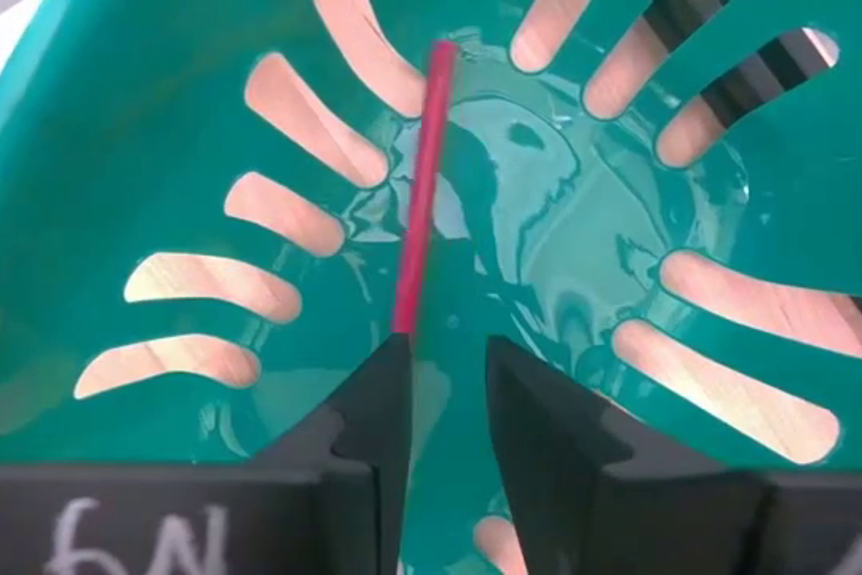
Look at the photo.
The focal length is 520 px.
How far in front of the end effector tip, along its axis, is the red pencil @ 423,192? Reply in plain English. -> About 2.3 inches along the axis.
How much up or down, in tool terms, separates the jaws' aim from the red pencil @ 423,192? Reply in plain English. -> Shift 1.1 inches up to line up.
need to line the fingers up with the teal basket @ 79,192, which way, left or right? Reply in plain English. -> Left!
